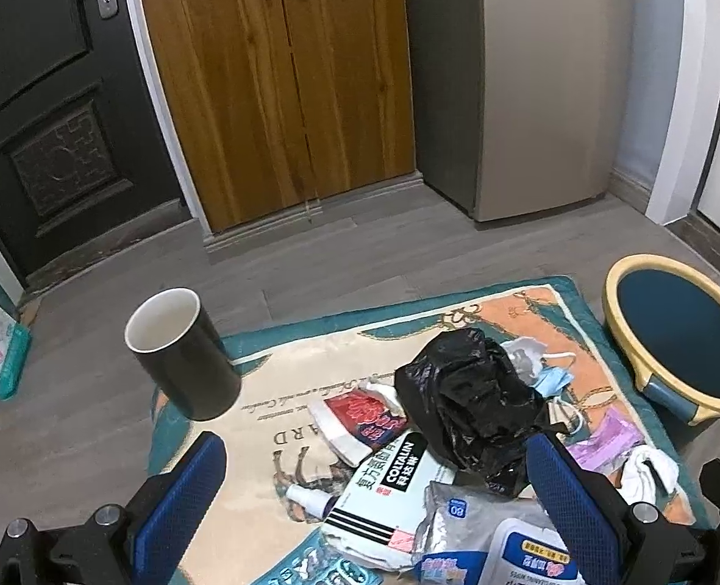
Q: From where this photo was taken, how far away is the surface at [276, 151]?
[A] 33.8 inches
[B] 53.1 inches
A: [A]
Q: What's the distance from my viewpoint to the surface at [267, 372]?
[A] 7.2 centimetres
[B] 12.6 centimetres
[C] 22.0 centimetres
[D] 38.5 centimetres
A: [D]
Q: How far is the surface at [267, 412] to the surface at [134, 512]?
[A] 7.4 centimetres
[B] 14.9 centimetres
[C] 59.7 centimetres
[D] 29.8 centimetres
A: [D]
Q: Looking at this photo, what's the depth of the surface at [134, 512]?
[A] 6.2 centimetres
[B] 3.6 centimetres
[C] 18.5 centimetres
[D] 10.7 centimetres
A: [A]
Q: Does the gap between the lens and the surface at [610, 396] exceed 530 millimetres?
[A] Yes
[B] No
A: [B]
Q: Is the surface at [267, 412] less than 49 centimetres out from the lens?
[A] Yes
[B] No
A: [A]
